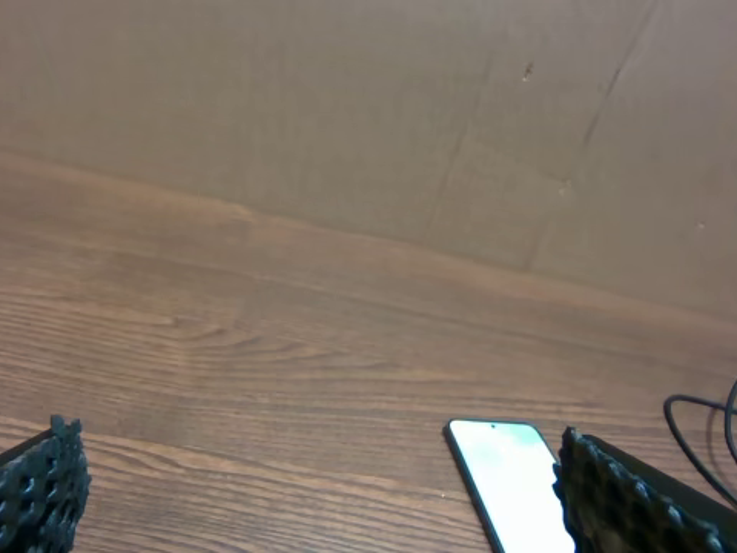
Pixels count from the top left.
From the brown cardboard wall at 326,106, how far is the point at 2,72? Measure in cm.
35.5 cm
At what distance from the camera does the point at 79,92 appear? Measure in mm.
524 mm
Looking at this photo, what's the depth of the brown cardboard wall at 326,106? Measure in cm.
55.8 cm
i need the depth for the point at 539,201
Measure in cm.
63.4 cm
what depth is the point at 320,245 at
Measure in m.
0.565 m
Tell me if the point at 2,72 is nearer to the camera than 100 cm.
Yes
